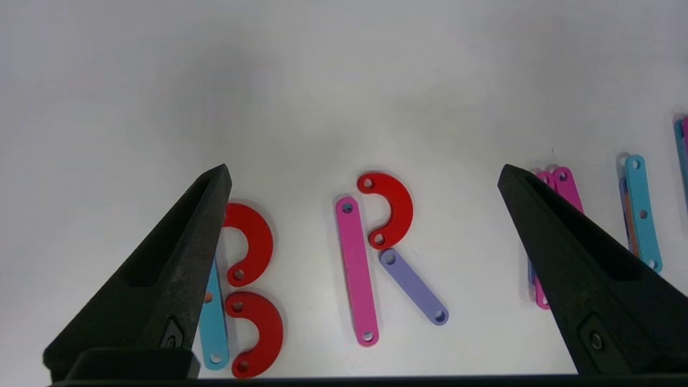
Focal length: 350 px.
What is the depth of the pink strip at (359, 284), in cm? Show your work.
True span ≈ 13.2 cm
Opposite edges: (345, 197), (369, 345)
Span in pixels = √((369 − 345)² + (345 − 197)²) = 150 px
Depth = focal length × true span ÷ span in pixels = 350 × 13.2 ÷ 150 = 30.8 cm
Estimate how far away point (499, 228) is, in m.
0.329
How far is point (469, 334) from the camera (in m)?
0.322
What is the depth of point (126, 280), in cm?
7.7
